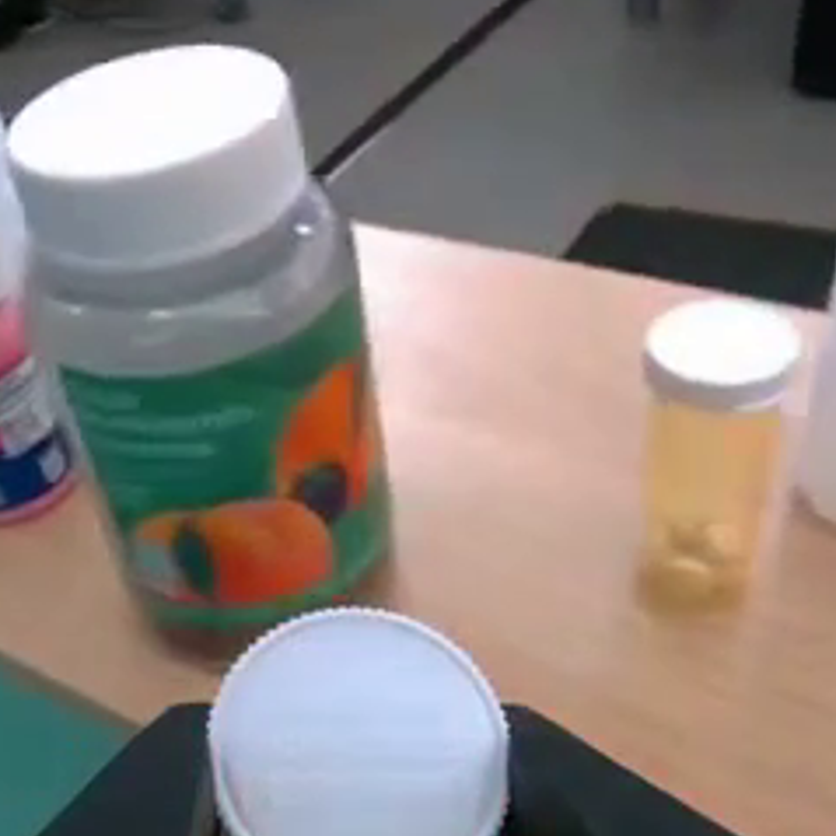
In reality, the yellowish bottle seen at (722, 351) is 1.0 inches wide.
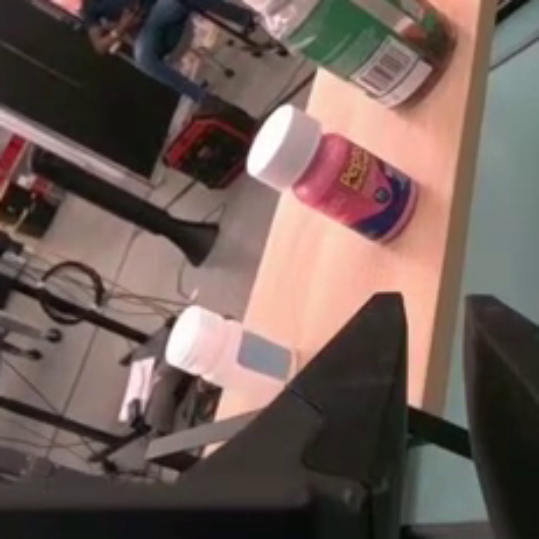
In reality, the pink medicine bottle is 1.4 inches wide.
